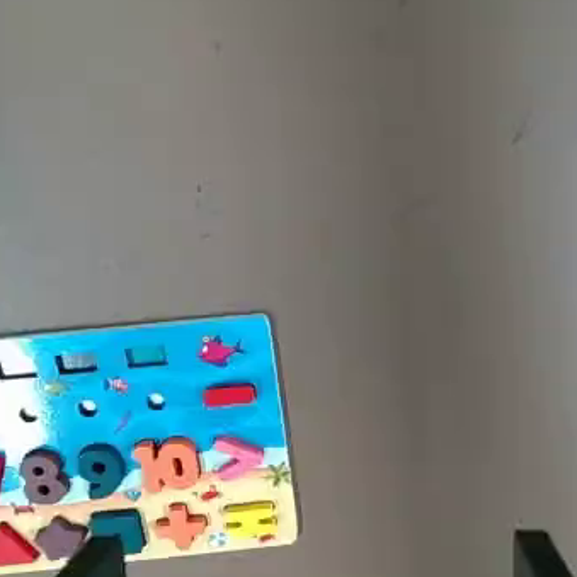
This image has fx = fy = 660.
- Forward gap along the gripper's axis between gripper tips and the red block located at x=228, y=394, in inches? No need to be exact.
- Roughly 11 inches.
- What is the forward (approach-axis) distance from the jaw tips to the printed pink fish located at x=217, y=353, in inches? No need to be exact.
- Approximately 11 inches.
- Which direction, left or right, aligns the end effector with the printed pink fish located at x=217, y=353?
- That's left.
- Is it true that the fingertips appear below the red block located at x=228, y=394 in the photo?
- Yes.
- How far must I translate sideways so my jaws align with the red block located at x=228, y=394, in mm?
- Best guess: 79 millimeters left.
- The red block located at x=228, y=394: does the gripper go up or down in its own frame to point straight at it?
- It's down in the gripper's frame.
